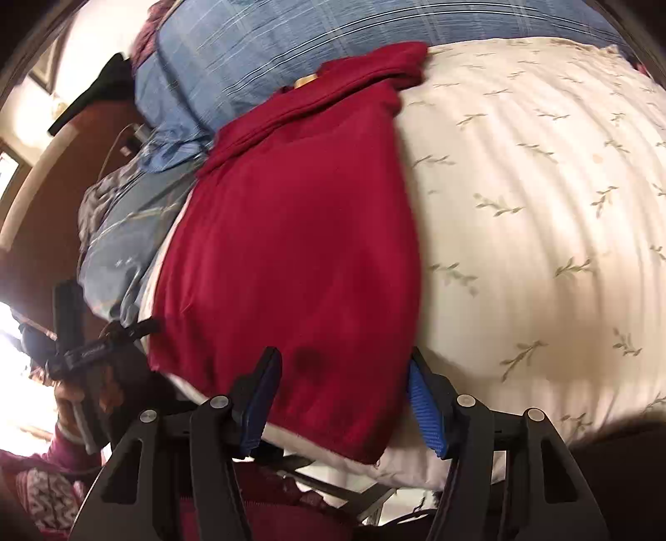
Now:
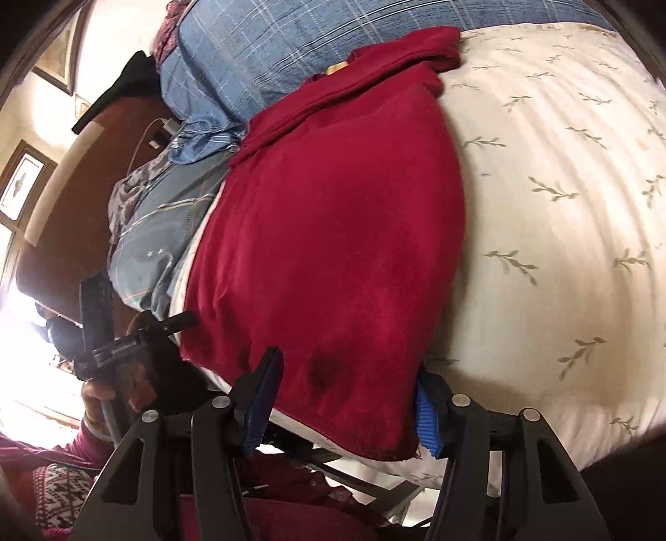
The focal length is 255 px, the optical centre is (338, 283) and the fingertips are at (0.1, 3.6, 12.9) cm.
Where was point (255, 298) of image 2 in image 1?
[221, 307]
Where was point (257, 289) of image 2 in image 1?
[223, 298]
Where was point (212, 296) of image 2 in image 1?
[178, 305]
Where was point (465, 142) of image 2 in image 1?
[415, 161]
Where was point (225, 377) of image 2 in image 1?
[193, 384]
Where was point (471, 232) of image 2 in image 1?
[419, 247]
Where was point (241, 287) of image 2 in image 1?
[207, 296]
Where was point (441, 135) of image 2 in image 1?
[394, 155]
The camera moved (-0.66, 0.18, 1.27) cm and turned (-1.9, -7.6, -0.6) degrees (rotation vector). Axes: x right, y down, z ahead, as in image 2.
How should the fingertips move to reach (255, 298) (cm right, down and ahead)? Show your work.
Match in image 1: (221, 307)
Lens distortion: small
Corrected for the turn = (221, 307) rotated by (1.9, 7.6, 0.6) degrees = (260, 297)
Shift in x = 260 - 255 = 5 px, too small to triangulate
Estimated depth ≈ 19.6 cm
Right of the camera ≈ -6.6 cm
Down from the camera ≈ 1.1 cm
From the fingertips = (right, down, depth) - fingertips = (-6.6, 1.1, 19.6) - (0.1, 3.6, 12.9) = (-6.7, -2.5, 6.7) cm
Is that point where the fingertips would close? no
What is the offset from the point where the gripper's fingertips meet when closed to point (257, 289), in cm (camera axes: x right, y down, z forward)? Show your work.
Match in image 1: (223, 298)
Lens distortion: small
Corrected for the turn = (223, 298) rotated by (1.9, 7.6, 0.6) degrees = (262, 288)
Shift in x = 262 - 257 = 5 px, too small to triangulate
Estimated depth ≈ 19.7 cm
Right of the camera ≈ -6.4 cm
Down from the camera ≈ 0.4 cm
From the fingertips = (right, down, depth) - fingertips = (-6.4, 0.4, 19.7) - (0.1, 3.6, 12.9) = (-6.5, -3.2, 6.8) cm
Is that point where the fingertips would close? no
